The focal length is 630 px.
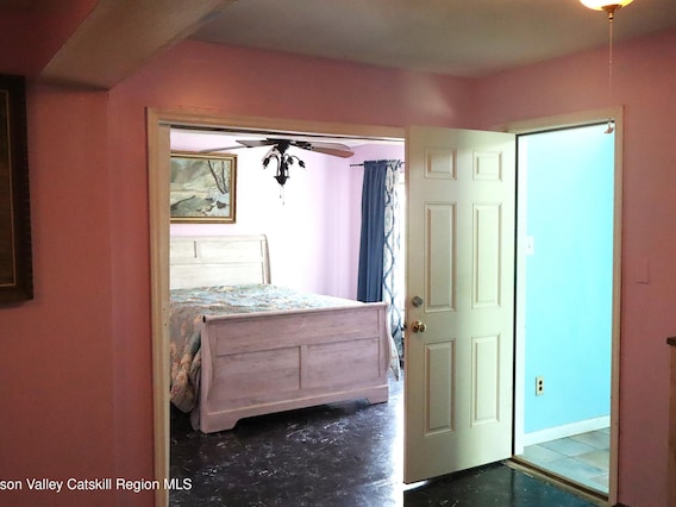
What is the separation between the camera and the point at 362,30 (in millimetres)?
2772

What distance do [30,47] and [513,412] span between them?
3.17m

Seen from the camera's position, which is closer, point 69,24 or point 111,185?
point 69,24

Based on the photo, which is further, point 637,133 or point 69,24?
point 637,133

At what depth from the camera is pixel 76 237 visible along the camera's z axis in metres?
2.66

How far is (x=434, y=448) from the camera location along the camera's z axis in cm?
347

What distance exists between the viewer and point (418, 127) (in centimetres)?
330

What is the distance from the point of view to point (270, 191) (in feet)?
23.4

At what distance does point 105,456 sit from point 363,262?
14.9ft

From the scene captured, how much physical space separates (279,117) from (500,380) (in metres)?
1.97

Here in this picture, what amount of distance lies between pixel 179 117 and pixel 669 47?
2.27 metres

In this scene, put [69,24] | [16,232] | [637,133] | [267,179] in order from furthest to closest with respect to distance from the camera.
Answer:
[267,179] > [637,133] > [16,232] > [69,24]

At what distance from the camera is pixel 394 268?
6710mm

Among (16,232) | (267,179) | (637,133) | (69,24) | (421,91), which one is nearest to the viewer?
(69,24)

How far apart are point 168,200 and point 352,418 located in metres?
2.41

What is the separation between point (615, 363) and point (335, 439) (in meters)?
1.93

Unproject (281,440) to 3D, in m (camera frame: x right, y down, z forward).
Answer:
(-0.38, 1.25, 4.21)

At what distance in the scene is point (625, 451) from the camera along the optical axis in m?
3.07

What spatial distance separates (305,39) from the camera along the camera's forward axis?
293cm

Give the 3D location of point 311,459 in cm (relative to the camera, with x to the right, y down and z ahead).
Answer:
(-16, 127, 385)

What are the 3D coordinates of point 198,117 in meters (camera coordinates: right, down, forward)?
(-0.66, -0.64, 2.98)

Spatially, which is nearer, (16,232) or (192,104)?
(16,232)

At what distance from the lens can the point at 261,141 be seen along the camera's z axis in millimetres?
4946
